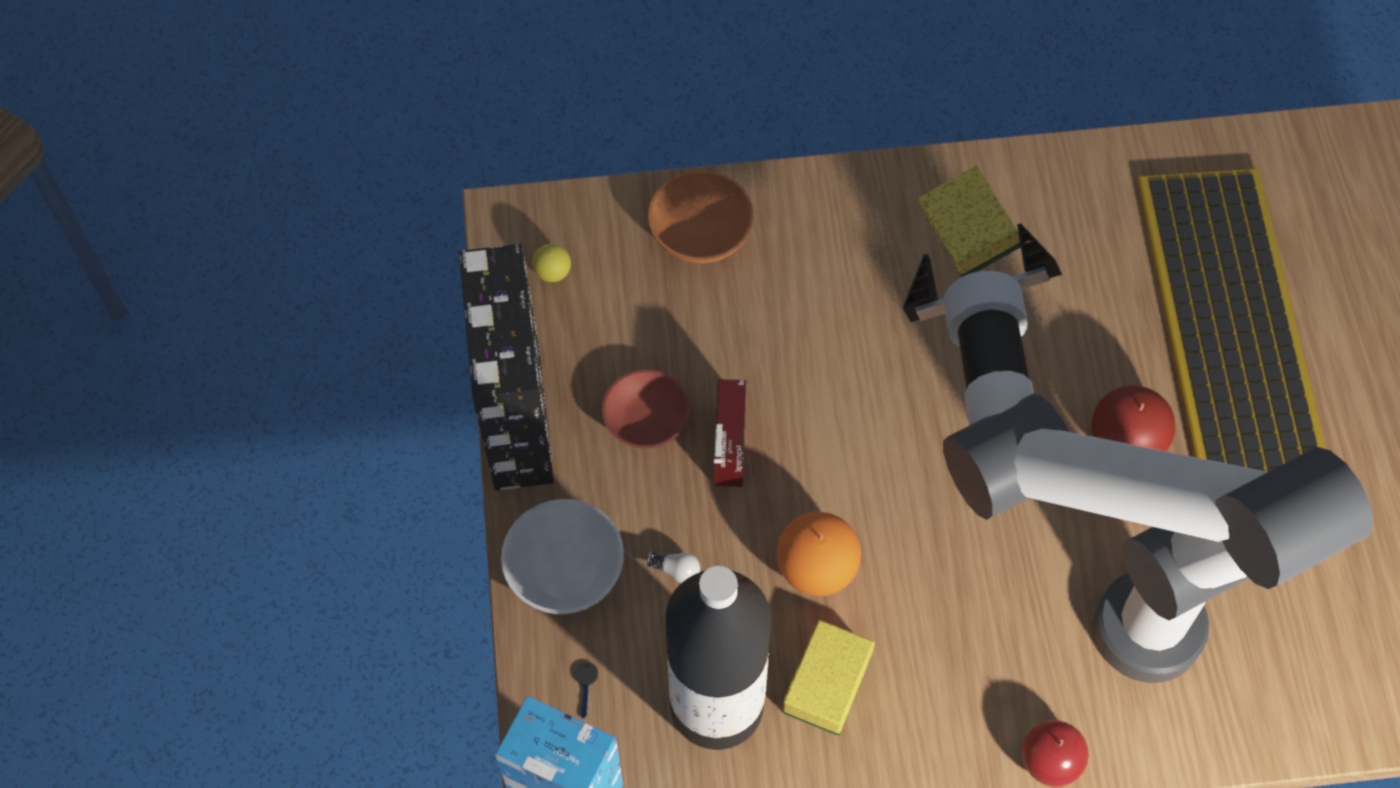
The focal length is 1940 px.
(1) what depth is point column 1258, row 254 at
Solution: 2.02 m.
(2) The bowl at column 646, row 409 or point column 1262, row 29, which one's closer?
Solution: The bowl at column 646, row 409.
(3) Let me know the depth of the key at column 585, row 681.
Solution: 1.83 m.
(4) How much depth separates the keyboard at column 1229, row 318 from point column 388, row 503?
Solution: 0.89 m.
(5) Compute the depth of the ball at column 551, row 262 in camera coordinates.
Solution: 2.00 m.
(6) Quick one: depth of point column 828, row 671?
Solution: 1.80 m.
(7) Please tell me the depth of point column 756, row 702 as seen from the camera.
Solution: 1.73 m.
